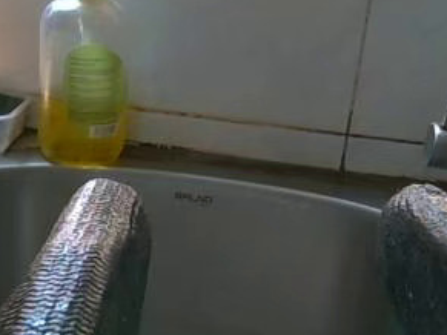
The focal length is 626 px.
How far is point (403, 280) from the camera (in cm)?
9.5
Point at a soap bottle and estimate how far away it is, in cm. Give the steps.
Pixel: (81, 77)
Endpoints: (40, 38), (117, 38)
Apparent span = 117 - 40 = 77 px
Physical span ≈ 5.7 cm
Depth = focal length × physical span / apparent span = 626 × 5.7 / 77 = 46.3 cm
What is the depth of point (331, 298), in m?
0.47
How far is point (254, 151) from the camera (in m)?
0.53
